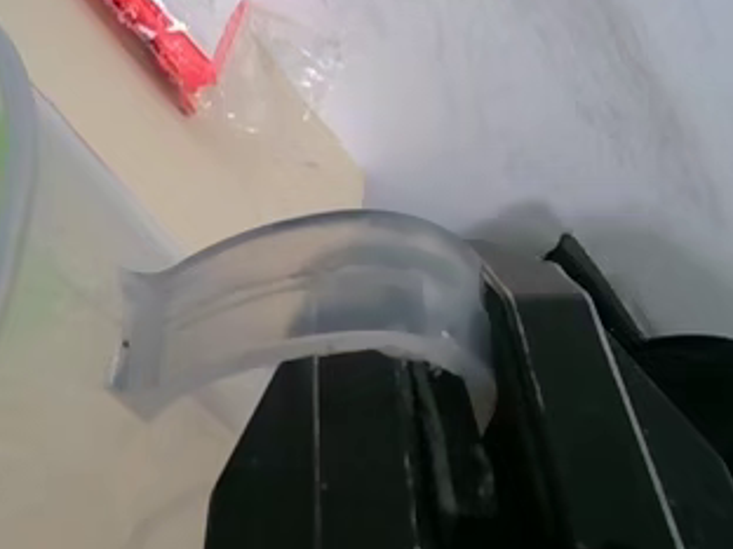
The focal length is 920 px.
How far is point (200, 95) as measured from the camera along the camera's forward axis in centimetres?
58.1

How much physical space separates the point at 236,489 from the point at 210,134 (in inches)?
20.56

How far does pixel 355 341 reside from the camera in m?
0.07

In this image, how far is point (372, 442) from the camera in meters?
0.06

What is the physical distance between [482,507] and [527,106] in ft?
2.54

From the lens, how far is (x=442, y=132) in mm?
822

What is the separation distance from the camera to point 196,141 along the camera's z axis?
21.30 inches

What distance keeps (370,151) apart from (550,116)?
0.528 ft

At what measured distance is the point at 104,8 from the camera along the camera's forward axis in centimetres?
53.4

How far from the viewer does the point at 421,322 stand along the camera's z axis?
0.07m

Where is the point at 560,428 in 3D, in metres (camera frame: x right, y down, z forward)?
(0.013, 0.011, 0.062)

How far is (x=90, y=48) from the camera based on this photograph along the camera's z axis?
19.36 inches

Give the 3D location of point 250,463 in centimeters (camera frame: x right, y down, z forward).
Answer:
(-0.8, 1.3, 6.3)

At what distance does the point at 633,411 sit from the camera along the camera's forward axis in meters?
0.07

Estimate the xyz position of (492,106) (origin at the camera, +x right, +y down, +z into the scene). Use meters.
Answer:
(0.108, -0.144, 0.807)
